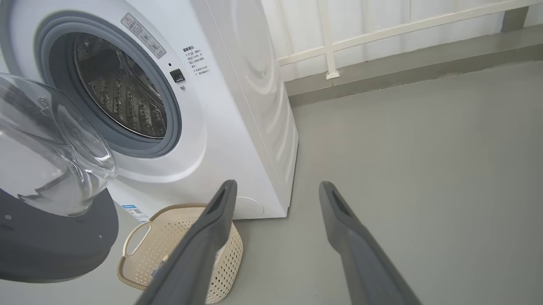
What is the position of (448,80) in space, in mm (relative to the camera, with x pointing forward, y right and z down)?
(900, 786, -319)

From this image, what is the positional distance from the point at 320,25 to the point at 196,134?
0.879 metres

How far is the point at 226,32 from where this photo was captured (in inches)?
14.85

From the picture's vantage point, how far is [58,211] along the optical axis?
0.312 metres

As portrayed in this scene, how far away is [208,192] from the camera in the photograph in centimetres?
57.3

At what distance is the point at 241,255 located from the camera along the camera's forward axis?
1.800ft

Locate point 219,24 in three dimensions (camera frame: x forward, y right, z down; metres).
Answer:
(0.352, -0.087, -0.217)

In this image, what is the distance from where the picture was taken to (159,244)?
602 mm

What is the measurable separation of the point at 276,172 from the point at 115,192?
1.747 ft

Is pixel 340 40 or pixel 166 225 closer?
pixel 166 225

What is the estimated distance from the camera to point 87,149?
0.368m

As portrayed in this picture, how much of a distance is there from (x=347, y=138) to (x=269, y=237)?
1.570 feet

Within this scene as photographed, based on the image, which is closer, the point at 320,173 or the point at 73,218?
the point at 73,218

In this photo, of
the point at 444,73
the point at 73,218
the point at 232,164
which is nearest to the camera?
the point at 73,218

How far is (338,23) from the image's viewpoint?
3.283 feet

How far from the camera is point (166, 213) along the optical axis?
61.5 cm

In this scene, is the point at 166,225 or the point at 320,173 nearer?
the point at 166,225

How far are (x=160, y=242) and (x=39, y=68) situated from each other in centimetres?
50.5

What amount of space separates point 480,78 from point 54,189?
4.489 feet

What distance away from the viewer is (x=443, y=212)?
480 mm

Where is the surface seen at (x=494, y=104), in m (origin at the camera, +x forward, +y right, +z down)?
(0.689, 0.774, -0.166)

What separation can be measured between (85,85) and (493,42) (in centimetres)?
155.5

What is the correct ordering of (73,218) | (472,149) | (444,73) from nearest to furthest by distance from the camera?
(73,218) < (472,149) < (444,73)
